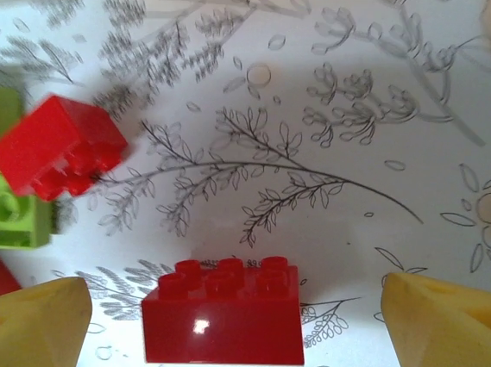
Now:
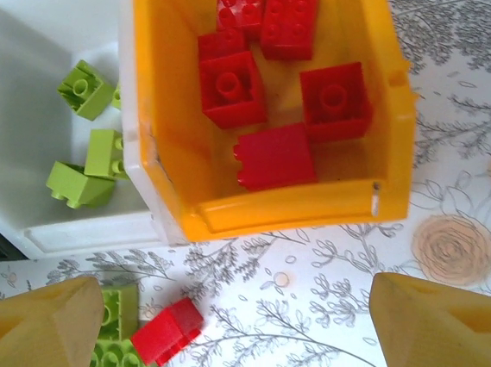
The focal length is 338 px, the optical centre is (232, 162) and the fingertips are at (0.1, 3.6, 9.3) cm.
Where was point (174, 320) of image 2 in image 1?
[67, 114]
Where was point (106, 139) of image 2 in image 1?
out of view
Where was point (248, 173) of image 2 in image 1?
out of view
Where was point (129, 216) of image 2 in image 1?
out of view
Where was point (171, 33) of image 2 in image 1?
out of view
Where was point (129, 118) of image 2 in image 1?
out of view
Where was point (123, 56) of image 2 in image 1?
out of view
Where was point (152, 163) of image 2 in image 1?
out of view
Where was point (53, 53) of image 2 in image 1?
out of view
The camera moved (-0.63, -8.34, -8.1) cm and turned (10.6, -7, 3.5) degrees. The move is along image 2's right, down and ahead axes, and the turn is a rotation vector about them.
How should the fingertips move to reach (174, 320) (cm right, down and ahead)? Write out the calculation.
Same point in image 1: (67, 114)
Lens distortion: small
With the camera's turn undone = (67, 114) rotated by (-10.6, 7, -3.5) degrees = (116, 186)
Parallax in y = 186 - 320 = -134 px
Pixels from centre = 186 - 162 = 24 px
Depth = (focal length · move down - pixels from centre · move ahead) / parallax = (338 · (-8.34) - 24 · (-8.1)) / (-134) = (-2818.92 - (-194.4)) / (-134) = -2624.52 / (-134) = 19.6 cm
Right of the camera = (x - centre x) · depth / focal length = (174 - 232) · 19.6 / 338 = -3.4 cm
Down from the camera = (y - centre y) · depth / focal length = (320 - 162) · 19.6 / 338 = 9.2 cm
Offset = (right, down, depth) - fingertips = (-3.4, 9.2, 19.6) - (0.1, 3.6, 9.3) = (-3.5, 5.6, 10.3) cm
Between the fingers? no
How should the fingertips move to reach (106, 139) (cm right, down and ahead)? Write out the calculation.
Same point in image 1: out of view, so can't triangulate
Depth by eye ≈ 22.5 cm
Right of the camera = (x - centre x) · depth / focal length = (106 - 232) · 22.5 / 338 = -8.4 cm
Down from the camera = (y - centre y) · depth / focal length = (139 - 162) · 22.5 / 338 = -1.5 cm
Offset = (right, down, depth) - fingertips = (-8.4, -1.5, 22.5) - (0.1, 3.6, 9.3) = (-8.5, -5.1, 13.2) cm
Between the fingers? no
